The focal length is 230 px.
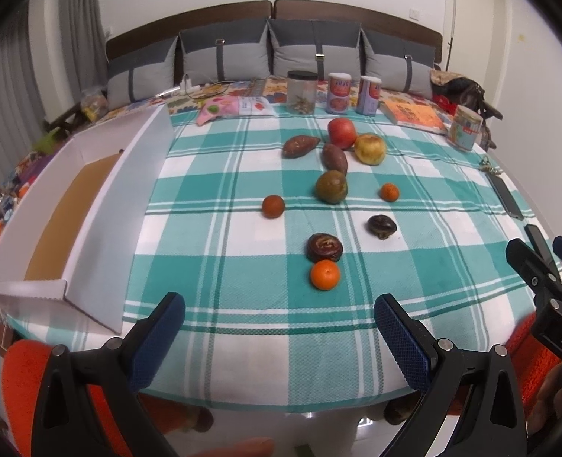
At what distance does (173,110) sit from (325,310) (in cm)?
106.7

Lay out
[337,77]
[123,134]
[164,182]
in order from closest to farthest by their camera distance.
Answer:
[164,182] < [123,134] < [337,77]

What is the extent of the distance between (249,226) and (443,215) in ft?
1.078

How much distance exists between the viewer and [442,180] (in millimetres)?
395

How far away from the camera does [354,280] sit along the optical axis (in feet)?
0.842

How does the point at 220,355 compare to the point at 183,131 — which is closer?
the point at 220,355

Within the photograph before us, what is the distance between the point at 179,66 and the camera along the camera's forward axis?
111.8cm

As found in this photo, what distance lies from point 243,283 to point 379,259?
172mm

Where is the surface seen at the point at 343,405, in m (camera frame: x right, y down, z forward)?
(0.062, 0.174, 0.172)

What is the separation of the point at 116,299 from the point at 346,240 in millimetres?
303

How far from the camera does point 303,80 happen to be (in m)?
0.509

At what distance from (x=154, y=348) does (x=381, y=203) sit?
0.359 meters

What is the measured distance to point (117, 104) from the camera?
1.096 metres

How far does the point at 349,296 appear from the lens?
0.796ft

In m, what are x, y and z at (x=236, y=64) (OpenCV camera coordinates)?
(-0.259, -0.969, 1.089)

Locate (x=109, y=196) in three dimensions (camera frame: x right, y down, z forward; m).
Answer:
(-0.213, -0.040, 0.225)

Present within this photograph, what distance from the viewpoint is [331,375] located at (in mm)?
187

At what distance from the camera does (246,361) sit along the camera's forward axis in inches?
7.79

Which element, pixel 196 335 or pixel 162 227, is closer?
pixel 196 335

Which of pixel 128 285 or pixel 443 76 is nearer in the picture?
pixel 128 285

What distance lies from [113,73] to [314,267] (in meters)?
1.787

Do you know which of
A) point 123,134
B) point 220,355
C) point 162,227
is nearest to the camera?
point 220,355

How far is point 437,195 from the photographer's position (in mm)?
363
